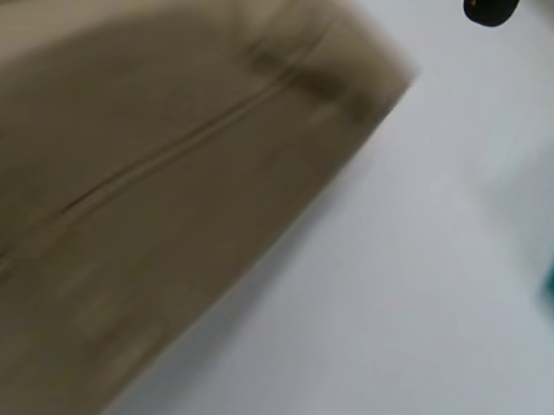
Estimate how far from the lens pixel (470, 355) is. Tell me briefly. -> 250 millimetres.
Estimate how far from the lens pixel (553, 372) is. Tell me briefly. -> 277 millimetres.
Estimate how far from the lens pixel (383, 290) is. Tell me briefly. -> 240 millimetres.
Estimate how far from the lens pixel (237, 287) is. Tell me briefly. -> 197 millimetres.
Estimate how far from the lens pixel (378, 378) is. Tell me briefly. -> 214 millimetres.
